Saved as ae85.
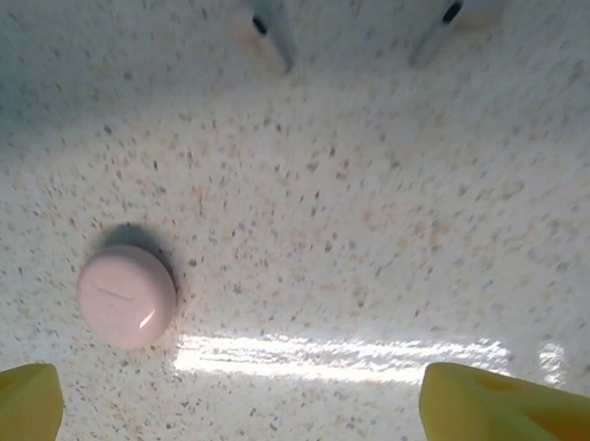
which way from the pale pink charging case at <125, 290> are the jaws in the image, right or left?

Right

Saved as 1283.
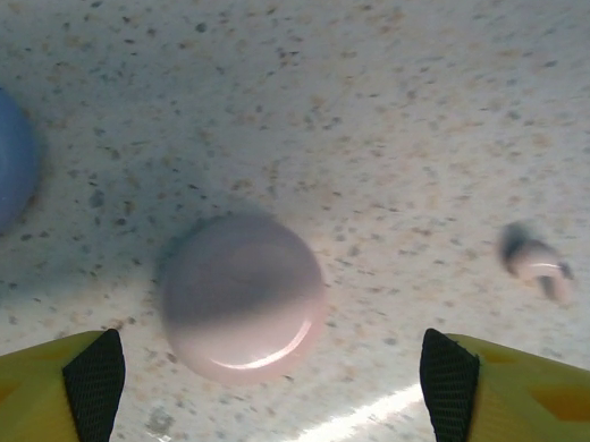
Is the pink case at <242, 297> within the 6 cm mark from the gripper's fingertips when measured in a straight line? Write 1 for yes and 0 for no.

1

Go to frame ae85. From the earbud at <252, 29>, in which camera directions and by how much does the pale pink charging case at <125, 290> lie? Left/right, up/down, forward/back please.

5.6 cm left, 10.4 cm down, 3.0 cm forward

